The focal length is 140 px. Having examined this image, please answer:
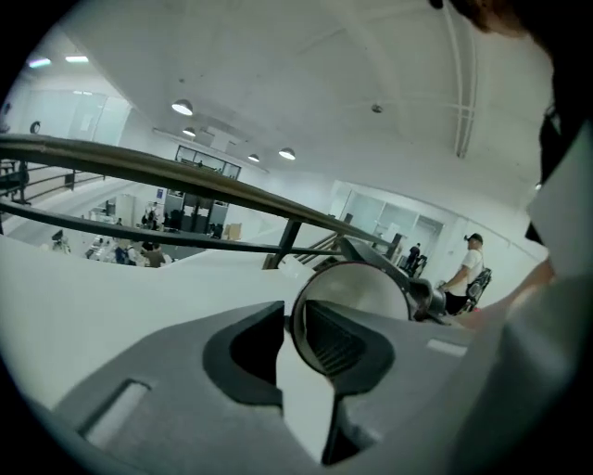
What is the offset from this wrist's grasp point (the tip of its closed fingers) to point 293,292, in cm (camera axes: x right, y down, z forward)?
(-1.9, 13.2, 33.0)

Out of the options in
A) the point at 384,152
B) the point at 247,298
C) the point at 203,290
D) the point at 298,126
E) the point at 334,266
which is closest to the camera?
the point at 334,266

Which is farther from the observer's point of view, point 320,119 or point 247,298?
point 320,119

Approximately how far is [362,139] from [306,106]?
1775 mm

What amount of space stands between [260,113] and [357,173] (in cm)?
349.9

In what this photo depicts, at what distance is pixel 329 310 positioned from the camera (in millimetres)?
80

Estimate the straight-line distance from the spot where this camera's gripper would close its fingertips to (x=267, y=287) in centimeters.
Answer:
33.9

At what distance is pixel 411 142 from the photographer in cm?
248.1

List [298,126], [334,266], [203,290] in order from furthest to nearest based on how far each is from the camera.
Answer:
[298,126], [203,290], [334,266]

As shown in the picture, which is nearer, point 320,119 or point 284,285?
point 284,285

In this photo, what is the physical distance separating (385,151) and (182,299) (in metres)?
4.550

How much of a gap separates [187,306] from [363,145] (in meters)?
4.629

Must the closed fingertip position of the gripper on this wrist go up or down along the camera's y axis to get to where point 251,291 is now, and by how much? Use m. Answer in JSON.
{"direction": "down", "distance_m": 0.101}

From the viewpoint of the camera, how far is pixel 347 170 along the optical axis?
12.925 feet

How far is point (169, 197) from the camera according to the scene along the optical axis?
456.6 cm

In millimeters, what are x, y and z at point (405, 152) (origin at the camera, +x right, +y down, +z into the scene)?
(2800, -2155, 2745)

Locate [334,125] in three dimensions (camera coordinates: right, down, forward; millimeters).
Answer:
(1055, -3043, 3192)

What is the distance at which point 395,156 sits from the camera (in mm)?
2951

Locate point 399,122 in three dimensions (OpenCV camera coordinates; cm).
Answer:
(230.0, -252.9, 217.4)

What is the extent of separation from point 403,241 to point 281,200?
5362mm

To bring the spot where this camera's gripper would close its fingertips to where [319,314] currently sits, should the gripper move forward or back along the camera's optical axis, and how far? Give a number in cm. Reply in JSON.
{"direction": "back", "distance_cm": 2.8}

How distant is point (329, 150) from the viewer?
13.286 feet

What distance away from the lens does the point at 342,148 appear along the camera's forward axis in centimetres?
375.4

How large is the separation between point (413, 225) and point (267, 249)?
5.272 metres

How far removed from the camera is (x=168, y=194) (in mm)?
4508

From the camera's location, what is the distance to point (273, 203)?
51.1 centimetres

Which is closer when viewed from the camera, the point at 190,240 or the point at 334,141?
the point at 190,240
